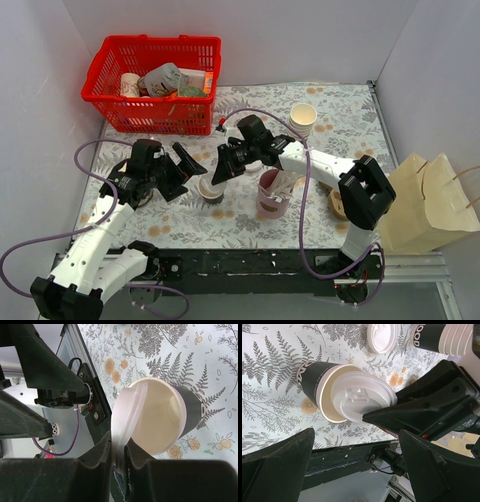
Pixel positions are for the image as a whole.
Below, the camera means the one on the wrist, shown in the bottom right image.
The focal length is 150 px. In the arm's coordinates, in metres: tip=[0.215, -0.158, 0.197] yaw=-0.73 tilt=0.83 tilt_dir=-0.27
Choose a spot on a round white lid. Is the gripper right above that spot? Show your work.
Round white lid: at (361, 398)
Spot straight below the gripper: (320, 408)
Gap right in the picture ≈ 0.038 m
Gap up in the picture ≈ 0.016 m
Picture right, in the arm's axes = (cos(yaw), sin(yaw)) = (cos(-0.73), sin(-0.73)) = (0.745, -0.667)
Picture up, in the arm's axes = (-sin(yaw), cos(yaw)) = (0.667, 0.745)
Move = gap right × picture right + gap up × picture up = 0.038 × (0.745, -0.667) + 0.016 × (0.667, 0.745) = (0.039, -0.013) m
New position = tip + move = (0.215, -0.158) + (0.039, -0.013) = (0.254, -0.171) m
Length of the move = √(0.039² + (-0.013)²) = 0.041 m
Lined up (within 0.02 m)? 0.041 ≥ 0.02, so no
